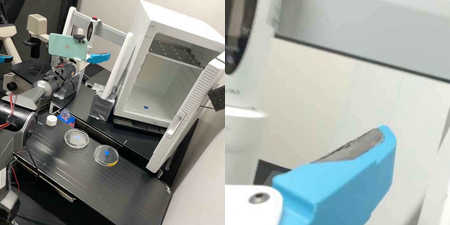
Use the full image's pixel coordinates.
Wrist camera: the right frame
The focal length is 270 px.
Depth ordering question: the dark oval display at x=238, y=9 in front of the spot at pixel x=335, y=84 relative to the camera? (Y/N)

Y

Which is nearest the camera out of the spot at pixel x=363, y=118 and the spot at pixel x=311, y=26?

Closer: the spot at pixel x=311, y=26

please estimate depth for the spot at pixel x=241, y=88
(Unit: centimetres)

I'd say 15.2 centimetres.

